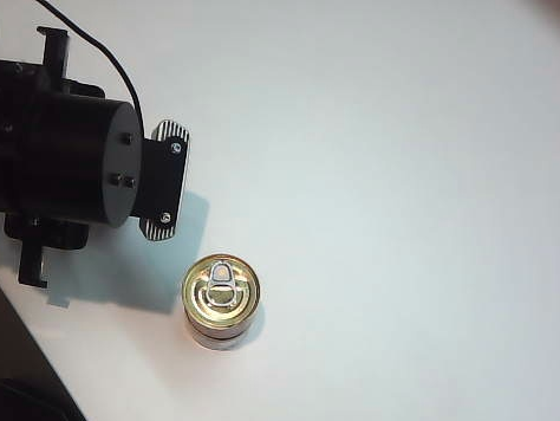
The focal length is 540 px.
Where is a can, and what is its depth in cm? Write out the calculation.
Pixel: (220, 284)
Opposite edges: (183, 301), (258, 301)
Size in the image = 258 − 183 = 75 px
Actual size ≈ 5.1 cm
Depth = focal length × actual size ÷ size in the image = 540 × 5.1 ÷ 75 = 36.7 cm
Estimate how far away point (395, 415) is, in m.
0.414
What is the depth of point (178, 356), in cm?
42.2
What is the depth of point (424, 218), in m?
0.469
